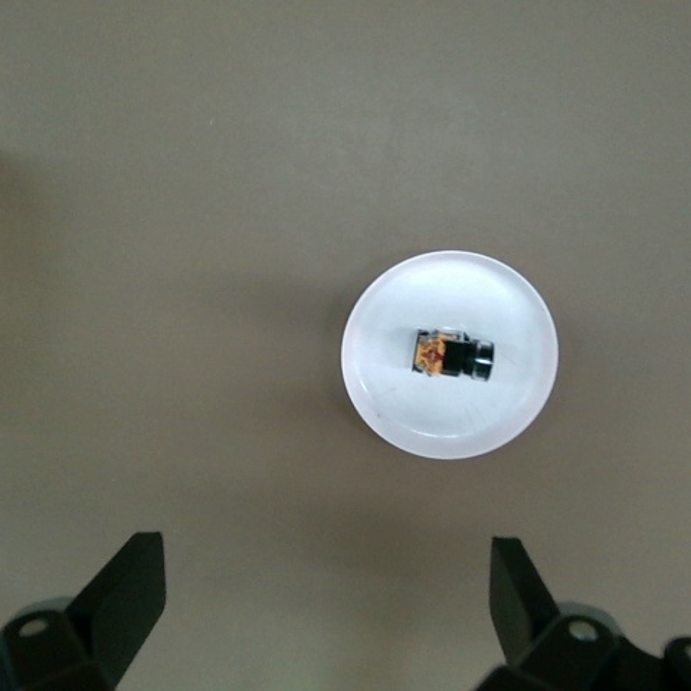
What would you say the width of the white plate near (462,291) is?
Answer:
0.185 metres
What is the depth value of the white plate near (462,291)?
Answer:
0.476 metres
